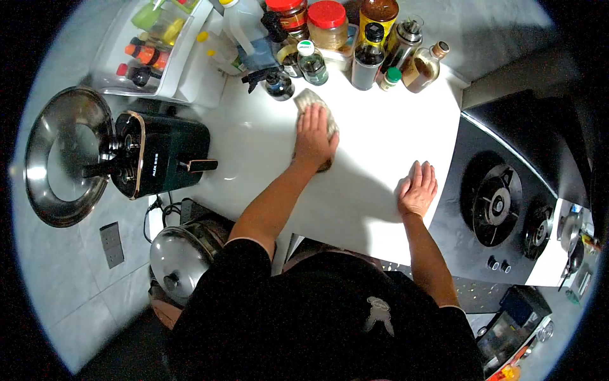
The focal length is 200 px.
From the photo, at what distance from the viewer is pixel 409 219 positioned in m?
0.42

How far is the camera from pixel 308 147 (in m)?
0.47

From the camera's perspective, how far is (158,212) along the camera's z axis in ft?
2.01

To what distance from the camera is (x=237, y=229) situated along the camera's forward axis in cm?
35.1

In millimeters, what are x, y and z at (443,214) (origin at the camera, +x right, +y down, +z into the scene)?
(395, 58, 480)

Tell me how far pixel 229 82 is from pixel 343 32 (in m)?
0.37

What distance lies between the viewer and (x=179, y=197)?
59.7 cm

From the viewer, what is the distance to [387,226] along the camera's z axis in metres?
0.53

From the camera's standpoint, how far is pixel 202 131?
0.50 metres

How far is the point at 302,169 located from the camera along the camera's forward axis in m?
0.46

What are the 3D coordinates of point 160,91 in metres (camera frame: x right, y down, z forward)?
(-0.331, -0.228, 0.290)

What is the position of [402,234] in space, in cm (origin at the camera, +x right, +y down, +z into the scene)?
(27.3, 12.0, 52.9)

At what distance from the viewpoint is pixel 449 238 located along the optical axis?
481mm
